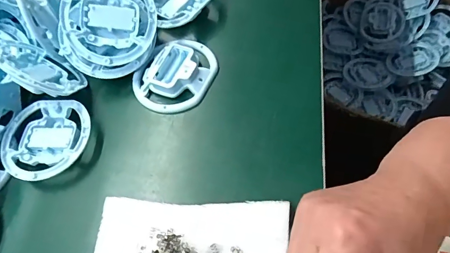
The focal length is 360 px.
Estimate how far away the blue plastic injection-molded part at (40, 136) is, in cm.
40.7
